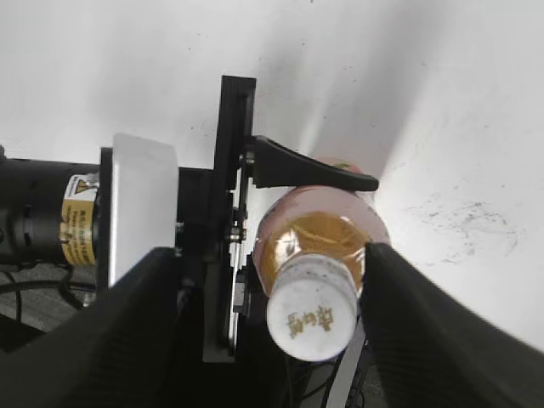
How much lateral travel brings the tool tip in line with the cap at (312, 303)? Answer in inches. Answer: right 0.5 inches
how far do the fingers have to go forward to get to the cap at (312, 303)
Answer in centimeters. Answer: 0.8 centimeters
